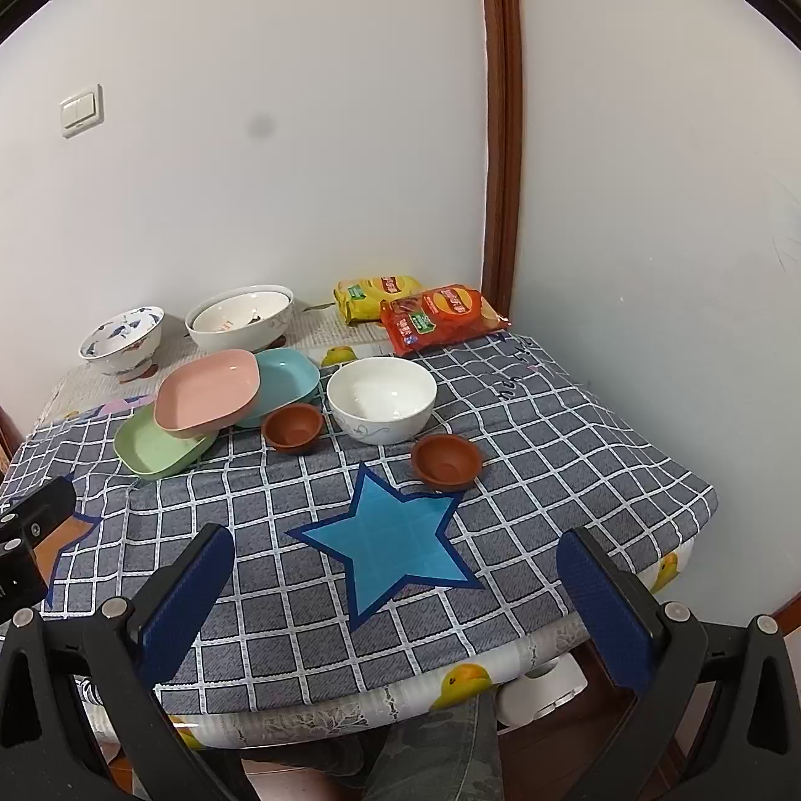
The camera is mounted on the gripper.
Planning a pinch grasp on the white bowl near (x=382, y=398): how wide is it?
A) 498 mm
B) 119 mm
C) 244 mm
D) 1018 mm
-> B
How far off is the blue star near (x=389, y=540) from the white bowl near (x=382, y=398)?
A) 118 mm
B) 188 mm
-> B
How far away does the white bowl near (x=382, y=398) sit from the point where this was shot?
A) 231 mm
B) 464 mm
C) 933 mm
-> B
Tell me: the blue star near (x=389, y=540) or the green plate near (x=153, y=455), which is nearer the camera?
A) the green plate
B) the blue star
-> B
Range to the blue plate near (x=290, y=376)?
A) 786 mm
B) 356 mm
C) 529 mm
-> C
